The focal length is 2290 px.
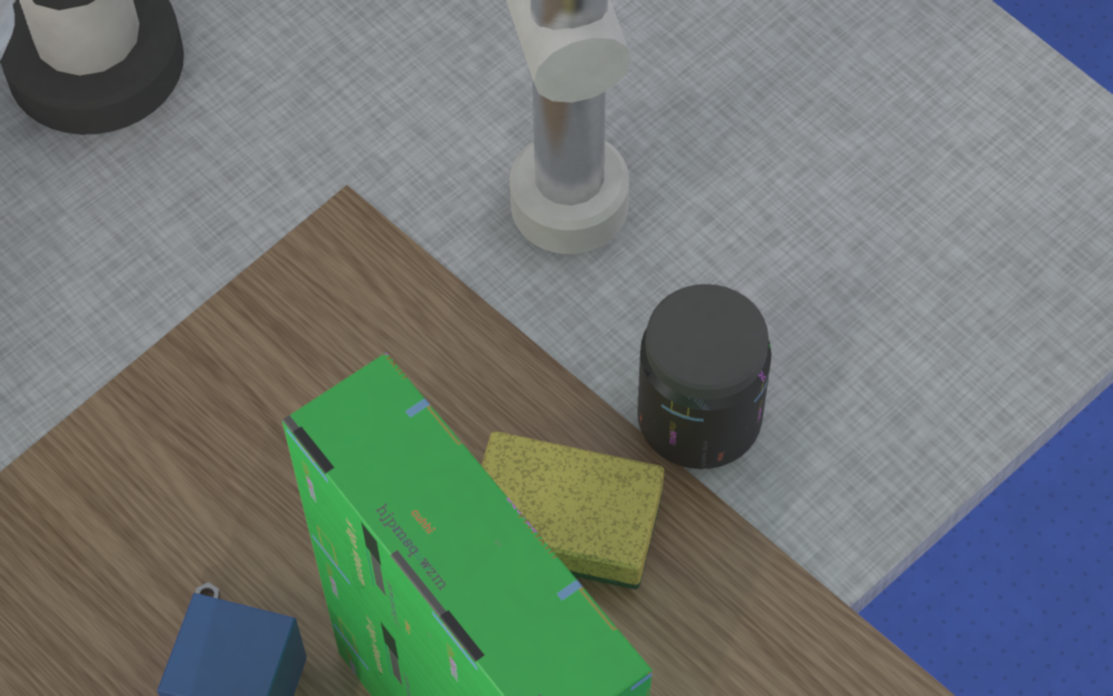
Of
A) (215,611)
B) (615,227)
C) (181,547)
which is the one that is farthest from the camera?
(615,227)

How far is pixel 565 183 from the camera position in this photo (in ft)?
4.46

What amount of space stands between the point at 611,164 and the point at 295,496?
10.98 inches

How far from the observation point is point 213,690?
1.20 meters

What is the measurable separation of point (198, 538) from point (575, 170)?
306mm

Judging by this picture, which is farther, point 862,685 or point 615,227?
point 615,227

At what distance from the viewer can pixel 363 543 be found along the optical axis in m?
1.03

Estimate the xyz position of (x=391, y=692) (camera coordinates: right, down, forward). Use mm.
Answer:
(-86, 180, 1197)

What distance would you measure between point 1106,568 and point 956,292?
843mm

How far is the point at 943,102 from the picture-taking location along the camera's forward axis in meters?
1.46

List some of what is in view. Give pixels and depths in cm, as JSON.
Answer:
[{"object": "sponge", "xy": [582, 504], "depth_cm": 128.5}]

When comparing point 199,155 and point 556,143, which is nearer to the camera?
point 556,143

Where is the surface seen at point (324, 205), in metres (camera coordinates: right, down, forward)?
(-0.144, -0.088, 1.422)

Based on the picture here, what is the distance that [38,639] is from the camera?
1.28 meters

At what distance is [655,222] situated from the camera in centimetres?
141.5

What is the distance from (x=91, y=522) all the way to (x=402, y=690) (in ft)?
0.82

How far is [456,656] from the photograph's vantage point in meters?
1.00

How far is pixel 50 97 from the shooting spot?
4.669 ft
